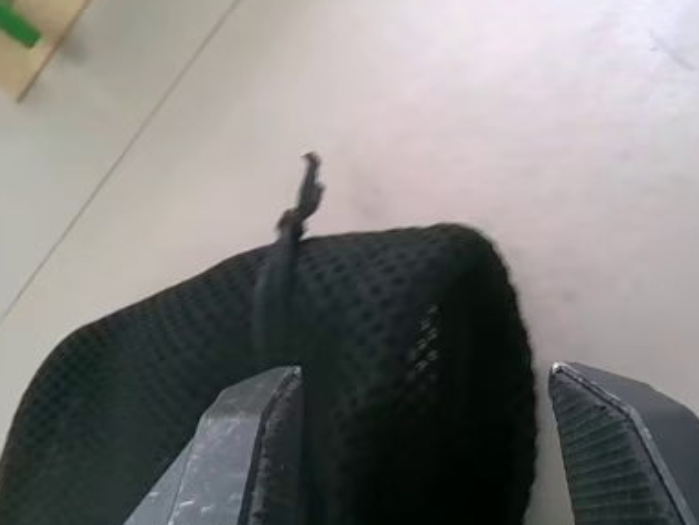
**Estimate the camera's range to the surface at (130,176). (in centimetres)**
24.1 centimetres

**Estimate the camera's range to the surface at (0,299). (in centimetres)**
25.6 centimetres

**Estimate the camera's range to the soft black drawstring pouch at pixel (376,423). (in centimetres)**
10.5 centimetres

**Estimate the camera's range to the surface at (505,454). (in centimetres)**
11.7 centimetres

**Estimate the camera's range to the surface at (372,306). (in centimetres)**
11.8 centimetres

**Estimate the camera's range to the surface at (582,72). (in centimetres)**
15.4 centimetres

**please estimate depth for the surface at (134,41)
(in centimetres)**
28.1 centimetres

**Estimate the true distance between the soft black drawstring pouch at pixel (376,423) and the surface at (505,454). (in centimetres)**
2.6 centimetres

